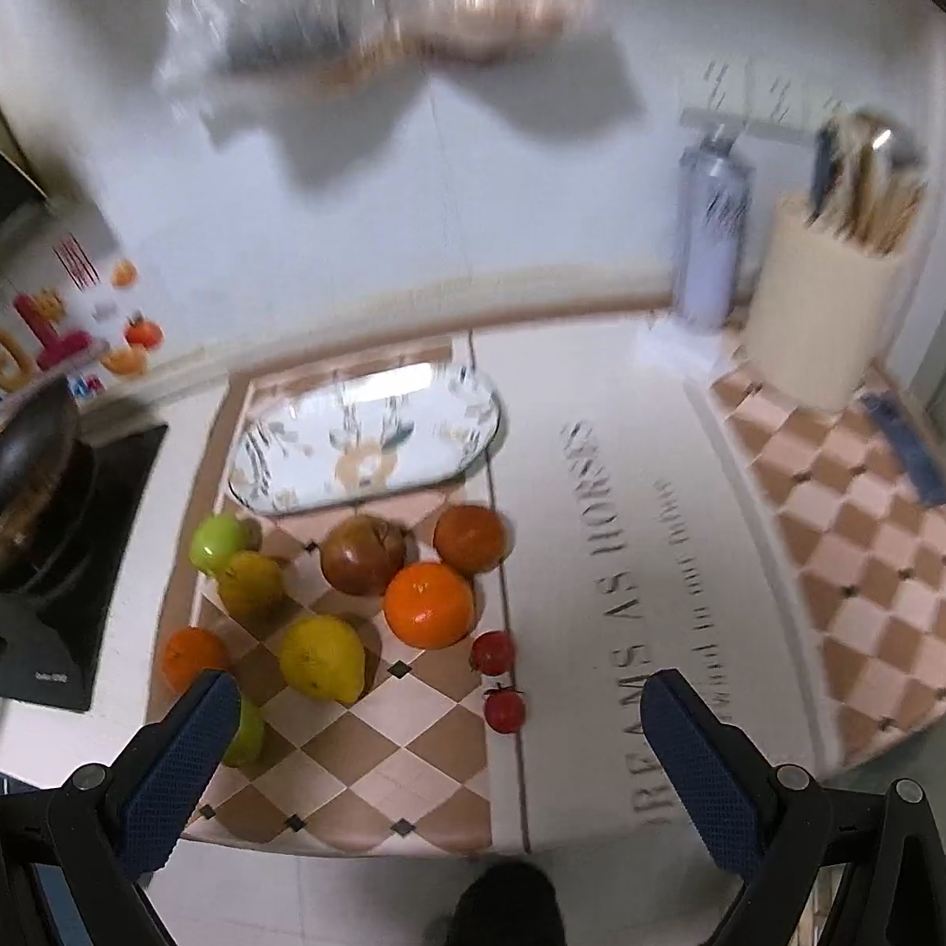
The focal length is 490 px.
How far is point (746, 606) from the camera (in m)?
0.319
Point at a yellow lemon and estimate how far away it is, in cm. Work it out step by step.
Position in the image: (322, 650)
Edges: (279, 648), (363, 665)
Apparent size = sqrt((363 - 279)^2 + (665 - 648)^2) = 86 px
Physical size: about 6.1 cm
Distance from the camera = focal length * physical size / apparent size = 490 * 6.1 / 86 = 34.8 cm
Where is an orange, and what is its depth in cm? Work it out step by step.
Position in the image: (431, 611)
Edges: (383, 606), (474, 606)
Apparent size = 474 - 383 = 91 px
Physical size: about 6.4 cm
Distance from the camera = focal length * physical size / apparent size = 490 * 6.4 / 91 = 34.5 cm
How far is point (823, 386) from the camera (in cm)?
35.0
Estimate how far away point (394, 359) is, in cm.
55.1
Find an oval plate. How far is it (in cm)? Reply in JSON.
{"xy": [409, 427], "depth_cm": 47.3}
